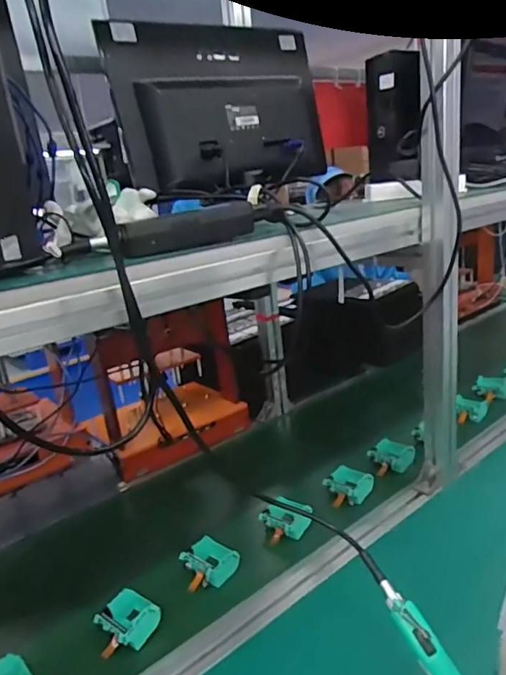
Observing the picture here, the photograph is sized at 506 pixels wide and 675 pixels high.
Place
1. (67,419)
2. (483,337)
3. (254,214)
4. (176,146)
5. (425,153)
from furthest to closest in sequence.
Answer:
(483,337) > (67,419) > (176,146) > (425,153) > (254,214)

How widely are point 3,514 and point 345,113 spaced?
46.14 inches

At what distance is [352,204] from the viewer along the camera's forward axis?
3.608ft

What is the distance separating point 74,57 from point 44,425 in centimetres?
61.8

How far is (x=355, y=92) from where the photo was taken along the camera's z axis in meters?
1.295

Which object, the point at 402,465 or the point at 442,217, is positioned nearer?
the point at 442,217

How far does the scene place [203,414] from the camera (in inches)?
50.38

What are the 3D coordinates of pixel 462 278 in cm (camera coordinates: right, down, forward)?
(81.6, -22.9, 202.0)

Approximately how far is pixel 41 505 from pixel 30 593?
254 mm

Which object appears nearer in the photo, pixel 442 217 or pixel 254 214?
pixel 254 214

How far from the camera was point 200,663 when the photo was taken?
63.7 cm

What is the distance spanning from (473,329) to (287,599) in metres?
1.575

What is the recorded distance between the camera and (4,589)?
0.783 metres

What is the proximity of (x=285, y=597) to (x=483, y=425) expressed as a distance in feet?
2.300

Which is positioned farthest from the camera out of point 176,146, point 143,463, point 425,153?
point 143,463

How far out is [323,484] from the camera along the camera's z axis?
37.82 inches

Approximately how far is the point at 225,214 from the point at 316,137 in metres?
0.552

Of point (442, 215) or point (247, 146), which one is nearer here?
point (442, 215)

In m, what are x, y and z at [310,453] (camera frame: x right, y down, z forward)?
(0.151, 0.302, 1.341)

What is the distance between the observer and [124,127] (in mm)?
845

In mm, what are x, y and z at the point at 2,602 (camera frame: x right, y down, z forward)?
(-372, 393, 762)

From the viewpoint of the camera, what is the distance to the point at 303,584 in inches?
28.87

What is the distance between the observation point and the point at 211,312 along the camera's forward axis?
3.753 ft
